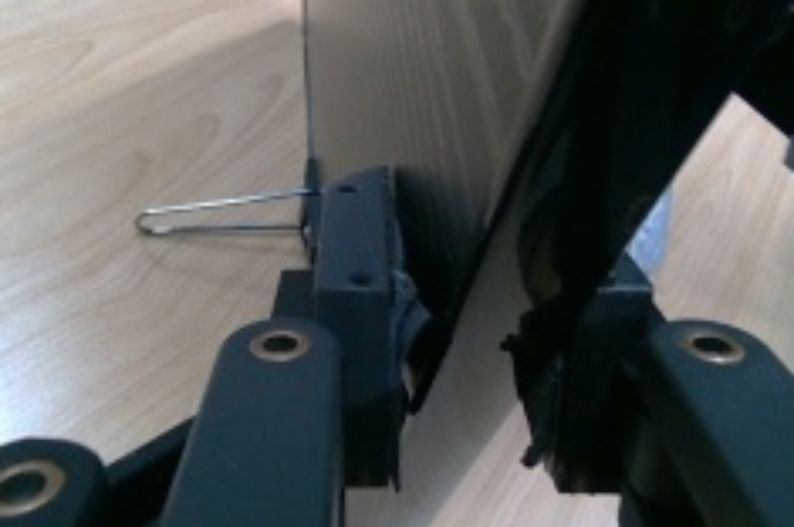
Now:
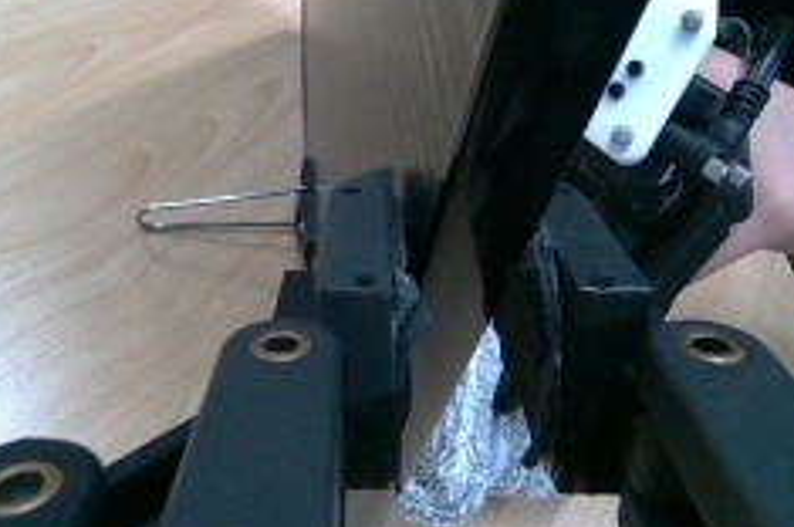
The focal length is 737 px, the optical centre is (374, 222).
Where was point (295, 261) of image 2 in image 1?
[298, 264]
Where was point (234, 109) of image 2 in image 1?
[238, 105]
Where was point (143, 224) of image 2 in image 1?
[142, 228]
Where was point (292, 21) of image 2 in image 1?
[295, 13]
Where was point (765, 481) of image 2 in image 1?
on the gripper
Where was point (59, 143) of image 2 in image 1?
[55, 145]
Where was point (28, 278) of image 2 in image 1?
[23, 288]
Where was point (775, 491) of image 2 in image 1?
on the gripper
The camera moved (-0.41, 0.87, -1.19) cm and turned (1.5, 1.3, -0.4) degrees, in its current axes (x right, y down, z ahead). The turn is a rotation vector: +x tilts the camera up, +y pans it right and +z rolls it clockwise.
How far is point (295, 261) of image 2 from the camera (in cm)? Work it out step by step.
Match in image 1: (298, 264)
Lens distortion: small
With the camera's turn undone = (298, 264) rotated by (-1.5, -1.3, 0.4) degrees = (281, 283)
Parallax in y = 283 - 261 = 22 px
Pixels from centre = 283 - 222 = 61 px
Depth = (focal length * move down - pixels from centre * move ahead) / parallax = (737 * 0.87 - 61 * (-1.19)) / 22 = (641.19 - (-72.59)) / 22 = 713.78 / 22 = 32.4 cm
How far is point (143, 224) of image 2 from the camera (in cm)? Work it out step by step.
Match in image 1: (142, 228)
Lens distortion: small
With the camera's turn undone = (142, 228) rotated by (-1.5, -1.3, 0.4) degrees = (123, 246)
Parallax in y = 246 - 224 = 22 px
Pixels from centre = 246 - 222 = 24 px
Depth = (focal length * move down - pixels from centre * move ahead) / parallax = (737 * 0.87 - 24 * (-1.19)) / 22 = (641.19 - (-28.56)) / 22 = 669.75 / 22 = 30.4 cm
